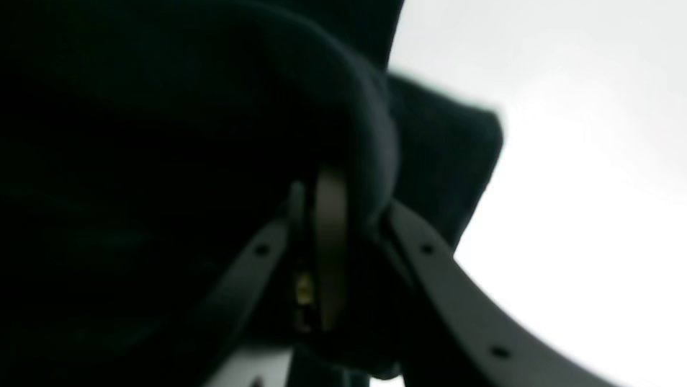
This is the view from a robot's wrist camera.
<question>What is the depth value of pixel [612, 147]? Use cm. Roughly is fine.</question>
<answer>Depth: 22 cm.</answer>
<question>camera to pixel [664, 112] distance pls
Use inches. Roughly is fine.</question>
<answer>The depth is 9 in.</answer>
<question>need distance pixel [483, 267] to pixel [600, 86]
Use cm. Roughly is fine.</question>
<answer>Around 12 cm, point to point.</answer>
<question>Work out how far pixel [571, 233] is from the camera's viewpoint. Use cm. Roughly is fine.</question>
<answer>Pixel [571, 233] sits about 23 cm away.</answer>
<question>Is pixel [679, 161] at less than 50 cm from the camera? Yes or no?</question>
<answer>Yes</answer>
